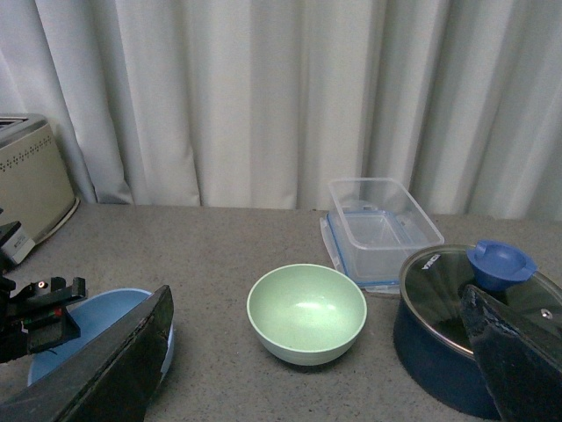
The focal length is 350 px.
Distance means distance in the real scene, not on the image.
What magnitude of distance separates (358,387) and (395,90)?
1.537ft

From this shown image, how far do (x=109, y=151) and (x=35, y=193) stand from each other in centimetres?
13.9

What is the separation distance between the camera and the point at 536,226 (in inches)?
25.83

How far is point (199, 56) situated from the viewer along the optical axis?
56.4cm

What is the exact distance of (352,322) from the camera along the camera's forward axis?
40.5 centimetres

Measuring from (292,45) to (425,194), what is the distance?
38.4 cm

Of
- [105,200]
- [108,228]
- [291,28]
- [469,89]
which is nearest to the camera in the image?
[291,28]

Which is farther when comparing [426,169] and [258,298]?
[426,169]

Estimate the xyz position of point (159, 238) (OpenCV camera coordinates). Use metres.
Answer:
(-0.215, 0.041, 0.614)

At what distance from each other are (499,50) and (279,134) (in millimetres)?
365

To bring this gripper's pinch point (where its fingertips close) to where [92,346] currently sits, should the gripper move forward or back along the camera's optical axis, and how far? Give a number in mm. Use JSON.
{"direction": "back", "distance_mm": 26}

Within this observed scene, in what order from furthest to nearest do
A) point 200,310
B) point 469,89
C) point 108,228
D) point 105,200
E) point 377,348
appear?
point 105,200 > point 108,228 > point 469,89 > point 200,310 > point 377,348

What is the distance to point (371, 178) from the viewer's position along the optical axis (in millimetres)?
667

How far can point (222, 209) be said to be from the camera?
27.71 inches

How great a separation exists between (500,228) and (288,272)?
1.490 ft

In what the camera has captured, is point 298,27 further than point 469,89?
No

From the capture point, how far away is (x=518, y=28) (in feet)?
1.763

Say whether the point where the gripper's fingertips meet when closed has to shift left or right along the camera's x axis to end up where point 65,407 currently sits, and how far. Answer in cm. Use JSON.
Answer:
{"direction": "left", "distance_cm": 4.5}

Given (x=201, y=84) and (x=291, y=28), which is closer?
(x=291, y=28)

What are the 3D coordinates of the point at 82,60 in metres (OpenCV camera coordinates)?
(-0.312, -0.244, 0.544)

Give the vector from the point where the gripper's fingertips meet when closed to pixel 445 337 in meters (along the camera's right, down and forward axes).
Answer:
(0.140, 0.087, 0.211)

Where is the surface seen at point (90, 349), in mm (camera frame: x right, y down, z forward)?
(-40, 28, 73)

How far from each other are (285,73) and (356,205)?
286 millimetres

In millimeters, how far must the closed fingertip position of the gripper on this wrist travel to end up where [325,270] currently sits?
358

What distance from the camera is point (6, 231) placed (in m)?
0.329

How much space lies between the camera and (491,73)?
0.548 metres

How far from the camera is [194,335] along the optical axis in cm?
43.2
